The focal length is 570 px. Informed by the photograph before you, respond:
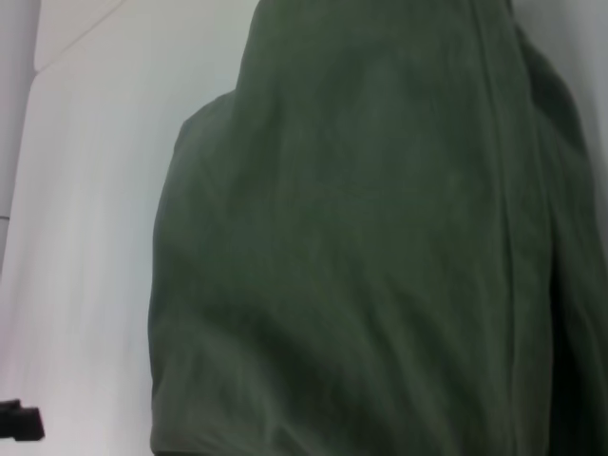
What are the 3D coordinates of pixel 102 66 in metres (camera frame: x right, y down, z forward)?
(-0.218, -0.173, 0.610)

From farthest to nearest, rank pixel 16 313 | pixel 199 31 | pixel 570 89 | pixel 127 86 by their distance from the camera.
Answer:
pixel 16 313, pixel 127 86, pixel 199 31, pixel 570 89

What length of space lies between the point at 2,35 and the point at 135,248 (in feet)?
1.64

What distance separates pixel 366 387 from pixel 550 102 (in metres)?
0.13

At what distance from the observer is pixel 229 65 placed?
42.5 centimetres

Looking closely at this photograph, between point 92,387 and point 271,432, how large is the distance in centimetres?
31.1

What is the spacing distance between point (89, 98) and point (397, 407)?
1.724 feet

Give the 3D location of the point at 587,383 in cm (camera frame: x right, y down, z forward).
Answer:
(9.0, 5.0, 18.9)

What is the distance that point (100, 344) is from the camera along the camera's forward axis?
1.669ft

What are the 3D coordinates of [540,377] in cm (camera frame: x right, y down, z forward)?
(7.8, 5.0, 19.6)

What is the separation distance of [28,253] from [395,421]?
605 mm

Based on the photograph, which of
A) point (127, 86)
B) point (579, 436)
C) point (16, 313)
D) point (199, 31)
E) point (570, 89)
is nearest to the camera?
point (579, 436)

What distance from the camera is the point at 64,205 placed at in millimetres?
630

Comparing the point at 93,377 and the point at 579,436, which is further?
the point at 93,377

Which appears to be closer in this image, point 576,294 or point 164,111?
point 576,294

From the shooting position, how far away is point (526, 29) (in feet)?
0.77

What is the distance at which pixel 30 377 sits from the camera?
2.035 ft

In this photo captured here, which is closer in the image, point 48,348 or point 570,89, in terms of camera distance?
point 570,89

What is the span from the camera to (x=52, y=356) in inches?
22.99

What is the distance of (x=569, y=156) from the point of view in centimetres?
21.2

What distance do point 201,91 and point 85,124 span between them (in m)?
0.23

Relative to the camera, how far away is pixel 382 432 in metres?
0.22

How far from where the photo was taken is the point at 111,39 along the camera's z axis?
0.60 m
